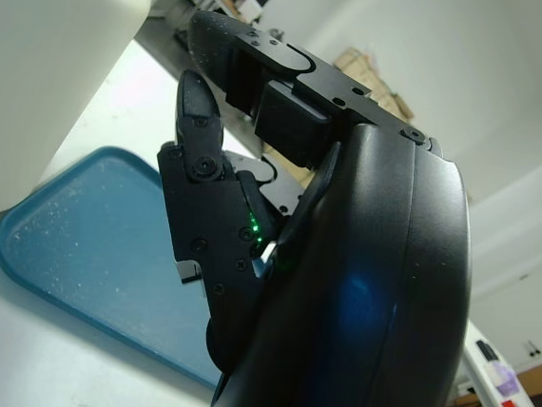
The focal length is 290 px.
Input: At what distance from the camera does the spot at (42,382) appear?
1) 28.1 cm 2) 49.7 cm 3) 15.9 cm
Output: 3)
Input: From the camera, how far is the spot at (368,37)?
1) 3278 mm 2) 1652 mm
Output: 1)
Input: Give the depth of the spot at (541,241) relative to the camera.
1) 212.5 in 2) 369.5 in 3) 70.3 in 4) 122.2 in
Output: 4)
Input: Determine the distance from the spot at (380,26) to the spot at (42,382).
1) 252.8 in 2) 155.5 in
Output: 2)
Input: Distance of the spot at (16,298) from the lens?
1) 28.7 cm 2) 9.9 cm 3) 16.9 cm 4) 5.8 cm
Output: 3)
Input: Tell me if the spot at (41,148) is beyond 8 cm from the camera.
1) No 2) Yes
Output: 2)
